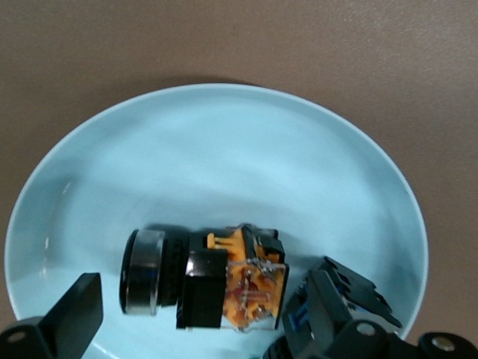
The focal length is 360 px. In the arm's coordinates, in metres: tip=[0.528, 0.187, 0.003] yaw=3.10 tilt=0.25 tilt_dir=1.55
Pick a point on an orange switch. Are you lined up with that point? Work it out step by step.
Orange switch: at (206, 278)
Spot straight below the gripper: (206, 279)
Offset right in the picture ≈ 0.001 m
Offset up in the picture ≈ 0.013 m
Picture right, in the arm's axes = (cos(yaw), sin(yaw)) = (cos(3.10), sin(3.10)) = (-0.999, 0.042)
Picture up, in the arm's axes = (-sin(yaw), cos(yaw)) = (-0.042, -0.999)
Move = offset right * picture right + offset up * picture up = 0.001 * (-0.999, 0.042) + 0.013 * (-0.042, -0.999) = (-0.002, -0.013) m
Goal = tip + move = (0.528, 0.187) + (-0.002, -0.013) = (0.526, 0.174) m
Length of the move = sqrt((-0.002)^2 + (-0.013)^2) = 0.013 m
Lined up (within 0.02 m)? 0.013 < 0.02, so yes
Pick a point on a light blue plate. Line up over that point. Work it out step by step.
Light blue plate: at (208, 147)
Spot straight below the gripper: (206, 279)
Offset right in the picture ≈ 0.003 m
Offset up in the picture ≈ 0.059 m
Picture right, in the arm's axes = (cos(yaw), sin(yaw)) = (cos(3.10), sin(3.10)) = (-0.999, 0.042)
Picture up, in the arm's axes = (-sin(yaw), cos(yaw)) = (-0.042, -0.999)
Move = offset right * picture right + offset up * picture up = 0.003 * (-0.999, 0.042) + 0.059 * (-0.042, -0.999) = (-0.005, -0.059) m
Goal = tip + move = (0.528, 0.187) + (-0.005, -0.059) = (0.523, 0.128) m
Length of the move = sqrt((-0.005)^2 + (-0.059)^2) = 0.059 m
Already lined up (within 0.02 m)? 0.059 >= 0.02, so no
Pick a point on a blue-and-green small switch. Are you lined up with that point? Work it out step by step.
Blue-and-green small switch: at (368, 296)
Spot straight below the gripper: (206, 279)
Offset right in the picture ≈ 0.073 m
Offset up in the picture ≈ -0.009 m
Picture right, in the arm's axes = (cos(yaw), sin(yaw)) = (cos(3.10), sin(3.10)) = (-0.999, 0.042)
Picture up, in the arm's axes = (-sin(yaw), cos(yaw)) = (-0.042, -0.999)
Move = offset right * picture right + offset up * picture up = 0.073 * (-0.999, 0.042) + (-0.009) * (-0.042, -0.999) = (-0.073, 0.012) m
Goal = tip + move = (0.528, 0.187) + (-0.073, 0.012) = (0.455, 0.199) m
Length of the move = sqrt((-0.073)^2 + 0.012^2) = 0.074 m
Lined up (within 0.02 m)? 0.074 >= 0.02, so no
